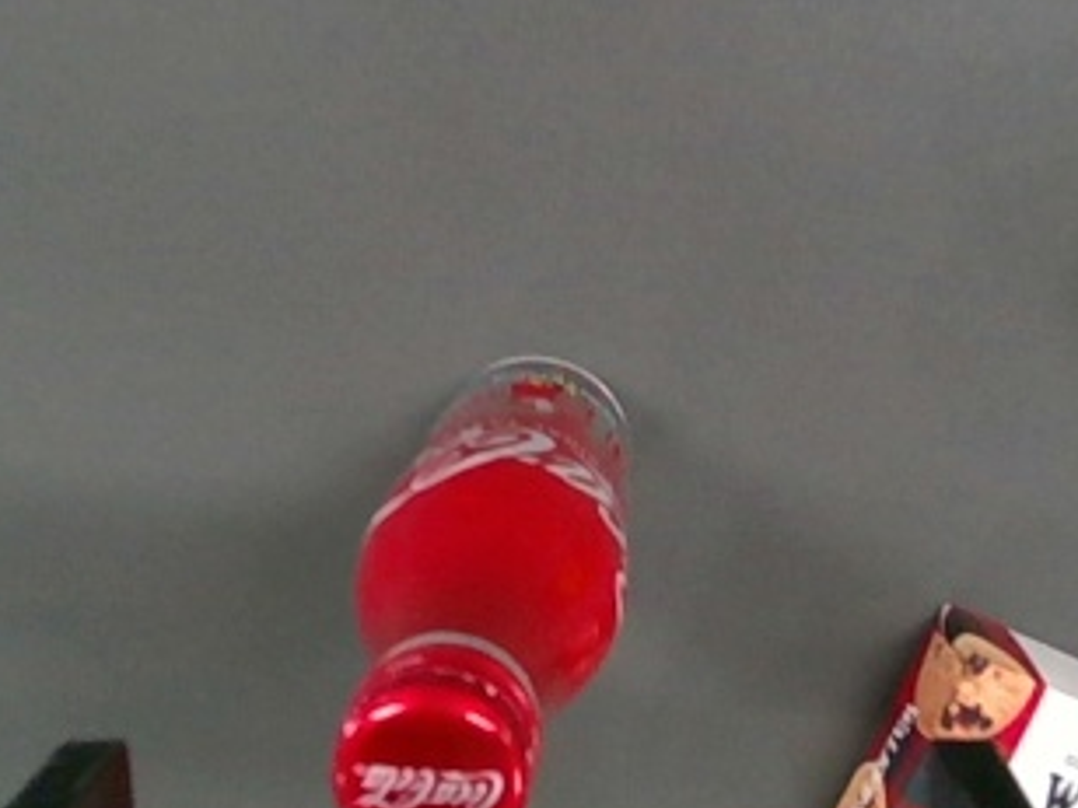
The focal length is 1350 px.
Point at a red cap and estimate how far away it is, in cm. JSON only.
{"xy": [439, 729], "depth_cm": 18.9}
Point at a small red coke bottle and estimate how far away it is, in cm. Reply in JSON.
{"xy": [495, 543], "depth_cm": 23.7}
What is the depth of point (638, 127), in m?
0.355
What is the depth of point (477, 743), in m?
0.188
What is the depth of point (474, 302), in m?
0.361
